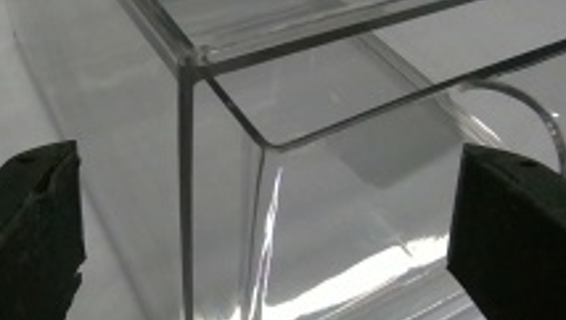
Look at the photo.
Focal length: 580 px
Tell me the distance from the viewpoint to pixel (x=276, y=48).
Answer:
65mm
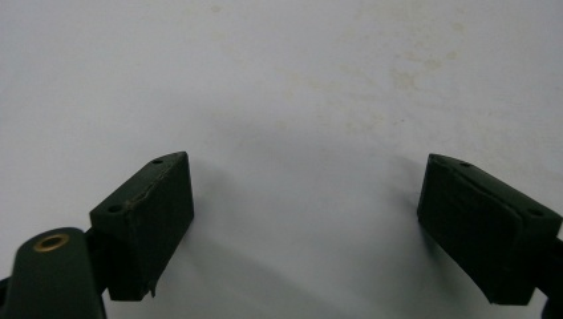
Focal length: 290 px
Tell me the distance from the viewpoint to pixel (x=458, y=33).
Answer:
146mm
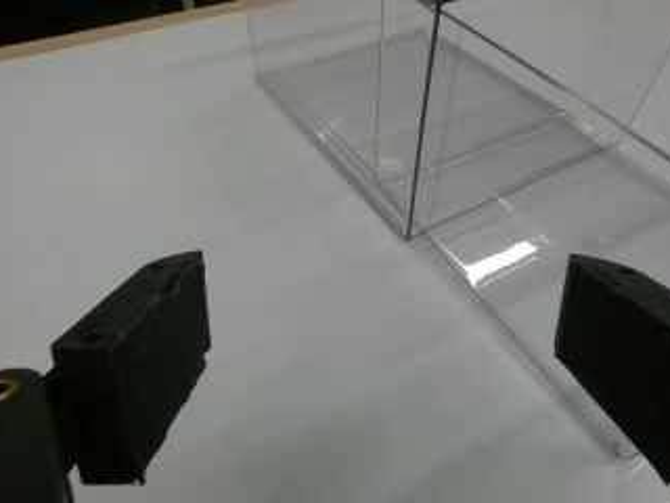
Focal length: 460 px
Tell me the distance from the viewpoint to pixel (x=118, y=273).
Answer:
213mm
